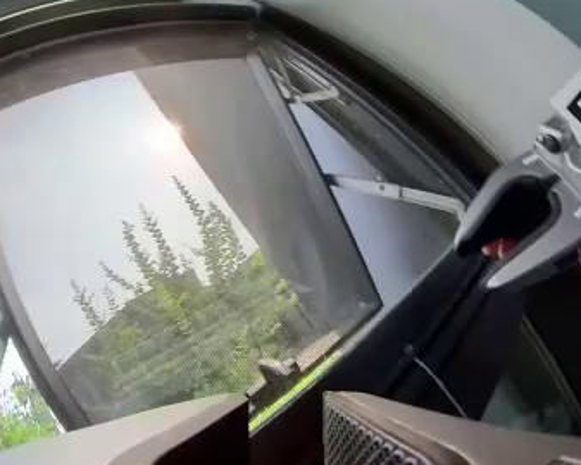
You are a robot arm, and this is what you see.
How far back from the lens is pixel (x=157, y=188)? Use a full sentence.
In this image, the depth of pixel (x=157, y=188) is roughly 48.3 centimeters.
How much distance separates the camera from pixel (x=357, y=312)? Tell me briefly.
The camera sees pixel (x=357, y=312) at a depth of 62.5 centimeters.
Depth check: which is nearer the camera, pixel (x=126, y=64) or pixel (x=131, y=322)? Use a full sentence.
Looking at pixel (x=126, y=64) and pixel (x=131, y=322), the camera sits closer to pixel (x=131, y=322).
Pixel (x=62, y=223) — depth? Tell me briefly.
Pixel (x=62, y=223) appears at a camera distance of 38.0 centimeters.
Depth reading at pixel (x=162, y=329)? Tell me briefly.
The z-distance from the camera to pixel (x=162, y=329) is 42.5 centimeters.
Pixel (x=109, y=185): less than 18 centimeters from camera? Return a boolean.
False
